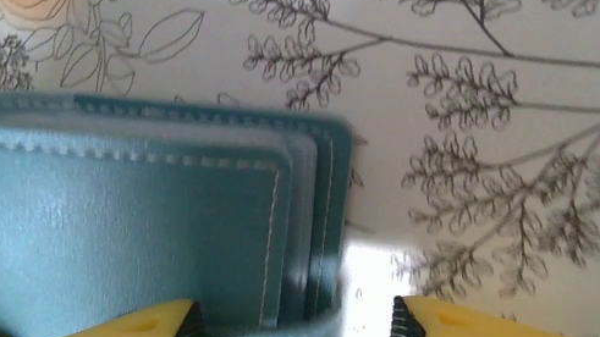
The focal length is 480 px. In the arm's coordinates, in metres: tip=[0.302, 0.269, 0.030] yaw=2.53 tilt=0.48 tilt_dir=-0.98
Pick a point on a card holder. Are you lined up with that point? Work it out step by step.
Card holder: pixel (86, 210)
Spot straight below the gripper: (311, 301)
Offset right in the image ≈ -0.035 m
Offset up in the image ≈ 0.023 m
Image right, in the arm's axes = (cos(yaw), sin(yaw)) = (cos(2.53), sin(2.53)) = (-0.819, 0.574)
Image up, in the arm's axes = (-sin(yaw), cos(yaw)) = (-0.574, -0.819)
Move = offset right · image right + offset up · image up = -0.035 · (-0.819, 0.574) + 0.023 · (-0.574, -0.819) = (0.015, -0.039) m
Target = tip + move = (0.302, 0.269) + (0.015, -0.039) = (0.317, 0.230) m
Length of the move = √(0.015² + (-0.039)²) = 0.042 m
Lined up (within 0.02 m)? 0.042 ≥ 0.02, so no
